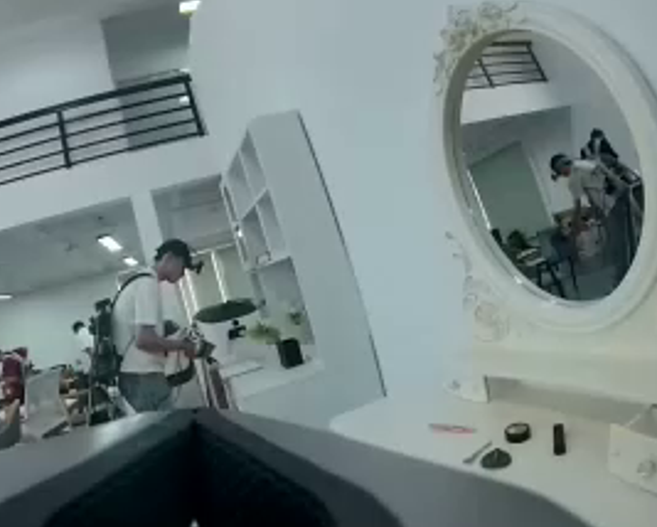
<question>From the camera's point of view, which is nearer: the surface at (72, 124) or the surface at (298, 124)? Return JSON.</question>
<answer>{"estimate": "surface at (298, 124)"}</answer>
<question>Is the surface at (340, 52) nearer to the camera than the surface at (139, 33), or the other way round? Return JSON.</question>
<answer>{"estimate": "surface at (340, 52)"}</answer>
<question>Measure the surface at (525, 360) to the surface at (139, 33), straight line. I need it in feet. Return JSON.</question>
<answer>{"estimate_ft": 16.8}</answer>
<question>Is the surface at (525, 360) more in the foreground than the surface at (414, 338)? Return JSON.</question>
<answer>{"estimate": true}</answer>
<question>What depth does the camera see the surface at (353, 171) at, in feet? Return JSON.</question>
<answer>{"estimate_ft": 4.6}</answer>
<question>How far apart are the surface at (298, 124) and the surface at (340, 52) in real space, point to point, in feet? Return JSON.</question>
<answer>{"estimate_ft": 1.6}</answer>
